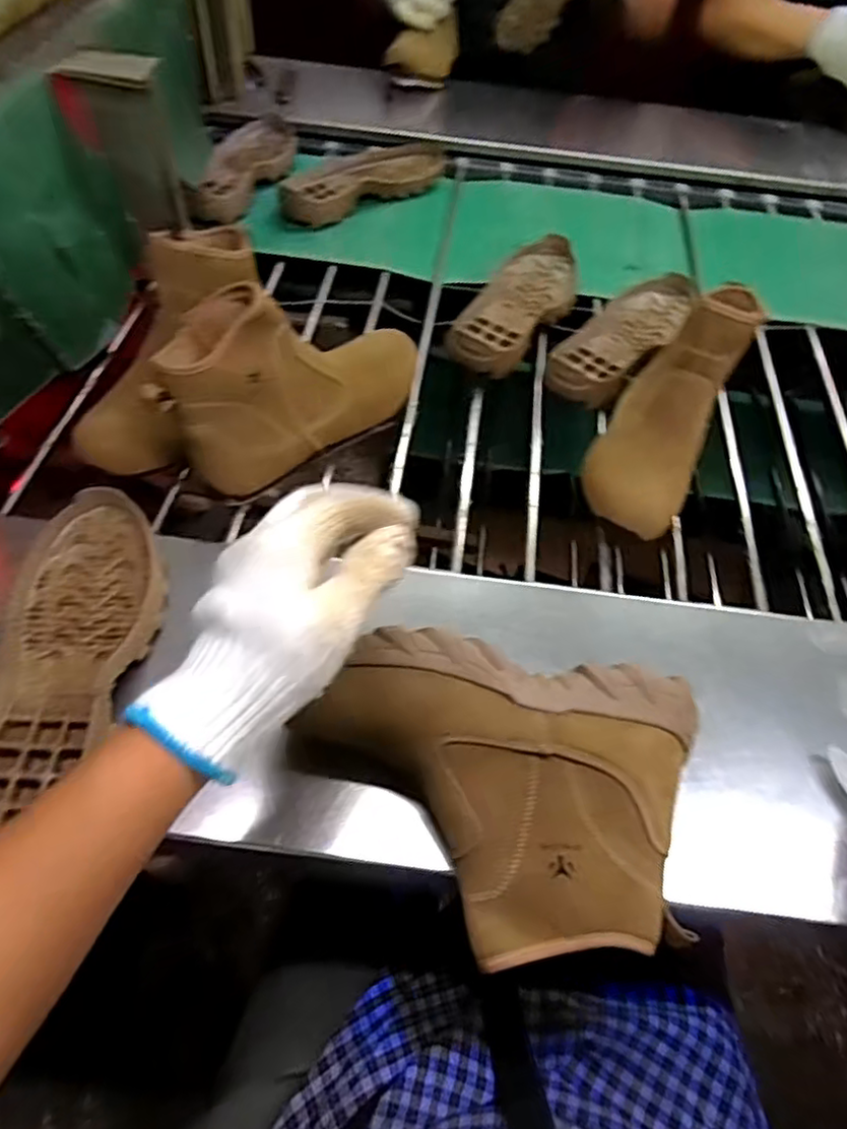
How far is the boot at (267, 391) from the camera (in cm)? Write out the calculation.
Edge pixels: (188, 463), (411, 339)
Physical size ≈ 24.2 cm
Size in the image = √((411 - 188)² + (463 - 339)²) = 255 px
Focal length ≈ 670 px
Depth = focal length · physical size / size in the image = 670 · 24.2 / 255 = 63.6 cm
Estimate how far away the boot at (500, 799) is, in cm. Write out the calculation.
Edge pixels: (291, 732), (696, 732)
Physical size ≈ 26.6 cm
Size in the image = 696 - 291 = 405 px
Depth = focal length · physical size / size in the image = 670 · 26.6 / 405 = 44.0 cm
